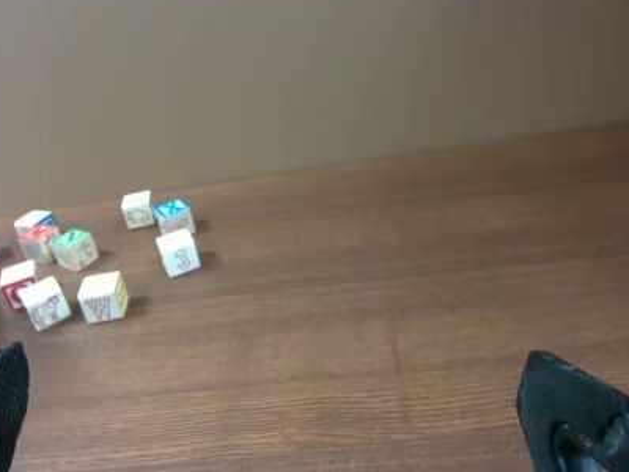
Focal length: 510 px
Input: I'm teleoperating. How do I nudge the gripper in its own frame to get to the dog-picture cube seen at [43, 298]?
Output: Left: 19.1 cm / down: 18.5 cm / forward: 26.9 cm.
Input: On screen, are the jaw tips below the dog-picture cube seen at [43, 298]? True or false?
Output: True.
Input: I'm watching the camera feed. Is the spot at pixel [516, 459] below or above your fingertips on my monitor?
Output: Below.
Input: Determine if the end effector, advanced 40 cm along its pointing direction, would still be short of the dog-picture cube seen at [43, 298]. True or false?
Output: False.
